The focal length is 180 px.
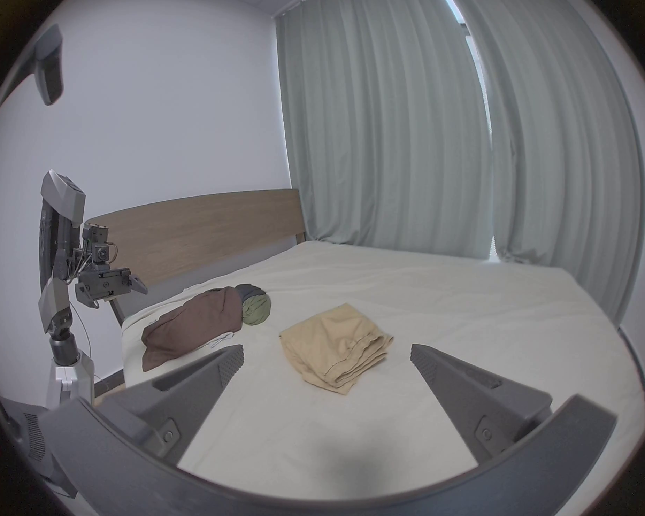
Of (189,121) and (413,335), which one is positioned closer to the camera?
(413,335)

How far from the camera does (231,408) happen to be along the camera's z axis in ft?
0.959

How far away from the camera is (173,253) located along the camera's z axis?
803 millimetres

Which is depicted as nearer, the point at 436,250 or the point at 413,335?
the point at 413,335

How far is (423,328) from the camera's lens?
0.470 metres

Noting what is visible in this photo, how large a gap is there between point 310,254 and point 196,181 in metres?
0.879

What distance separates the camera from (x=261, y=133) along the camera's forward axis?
122.9 cm

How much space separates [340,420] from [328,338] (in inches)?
7.73

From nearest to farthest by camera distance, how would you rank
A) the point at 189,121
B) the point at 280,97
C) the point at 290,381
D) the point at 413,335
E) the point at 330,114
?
the point at 290,381, the point at 413,335, the point at 189,121, the point at 330,114, the point at 280,97

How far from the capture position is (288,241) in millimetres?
1538

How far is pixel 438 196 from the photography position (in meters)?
0.954

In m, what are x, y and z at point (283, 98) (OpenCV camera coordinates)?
(-0.345, -1.393, 1.247)

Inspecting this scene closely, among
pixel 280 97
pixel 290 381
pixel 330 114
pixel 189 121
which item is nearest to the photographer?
pixel 290 381

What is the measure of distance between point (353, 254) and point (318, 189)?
0.636 m

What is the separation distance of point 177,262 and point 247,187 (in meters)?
0.700

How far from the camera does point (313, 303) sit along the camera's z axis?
67.4cm

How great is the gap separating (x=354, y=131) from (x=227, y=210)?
1.027 m

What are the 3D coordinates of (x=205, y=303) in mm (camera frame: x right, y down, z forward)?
(-430, 168, 586)

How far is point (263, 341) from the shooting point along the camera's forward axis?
497 mm

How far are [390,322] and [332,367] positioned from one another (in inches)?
10.13

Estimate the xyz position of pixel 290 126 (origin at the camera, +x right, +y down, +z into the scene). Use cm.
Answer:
(-27.7, -112.0, 132.1)

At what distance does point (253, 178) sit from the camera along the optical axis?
4.067 feet
